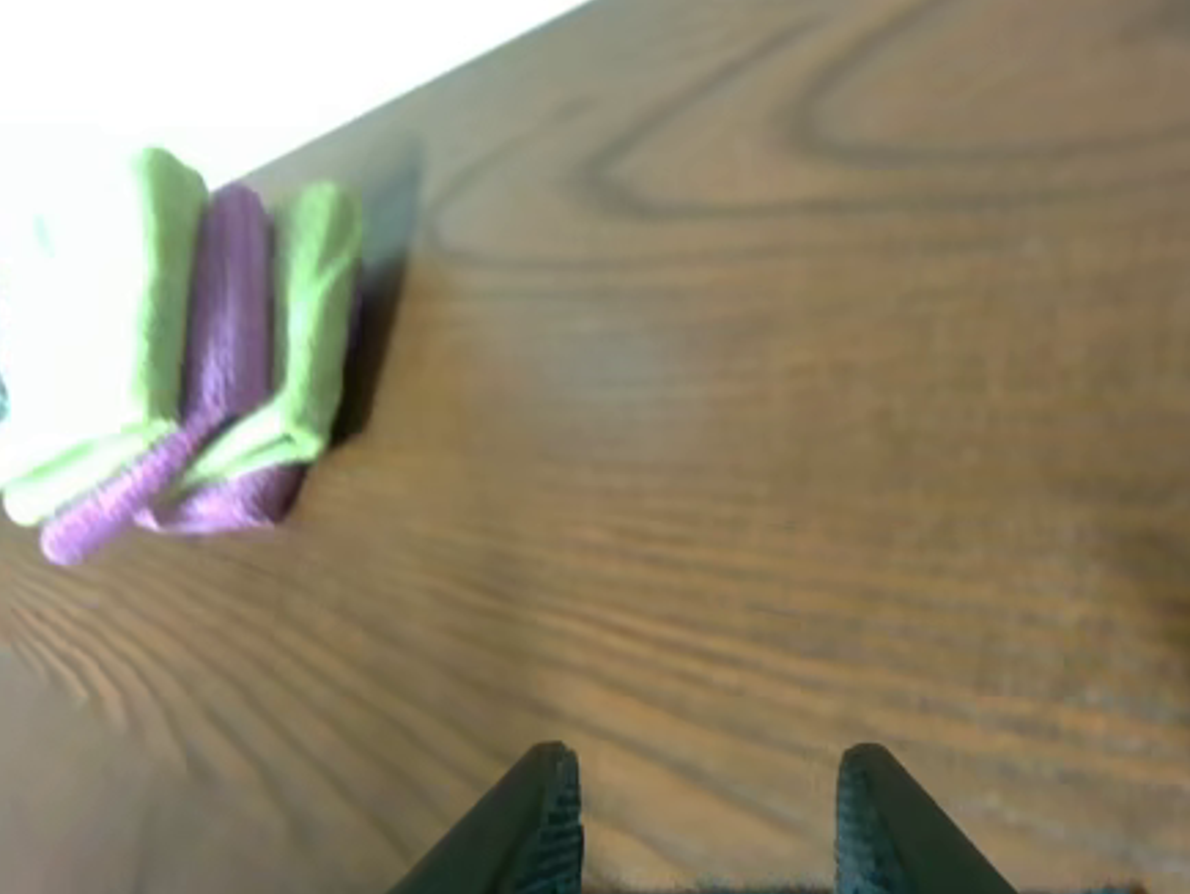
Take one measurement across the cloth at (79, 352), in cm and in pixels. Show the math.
Actual size ≈ 15.2 cm
Edge pixels: (48, 516), (115, 166)
Apparent size = √((115 − 48)² + (516 − 166)²) = 356 px
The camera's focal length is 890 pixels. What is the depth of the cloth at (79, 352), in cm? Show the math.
Distance = focal length × actual size ÷ apparent size = 890 × 15.2 ÷ 356 = 38.0 cm
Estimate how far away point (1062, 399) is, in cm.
17.8
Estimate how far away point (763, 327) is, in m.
0.239
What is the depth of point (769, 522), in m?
0.213
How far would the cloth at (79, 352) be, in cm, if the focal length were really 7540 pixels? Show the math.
Distance = focal length × actual size ÷ apparent size = 7540 × 15.2 ÷ 356 = 321.9 cm
